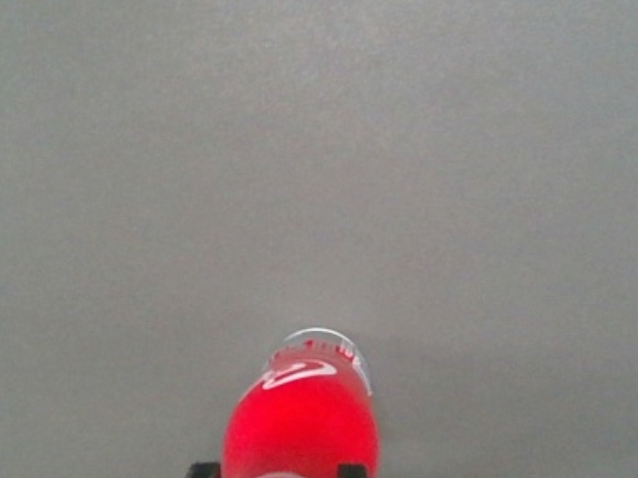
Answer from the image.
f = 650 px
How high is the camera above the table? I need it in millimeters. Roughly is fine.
318 mm.

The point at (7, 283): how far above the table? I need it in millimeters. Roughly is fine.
0 mm.

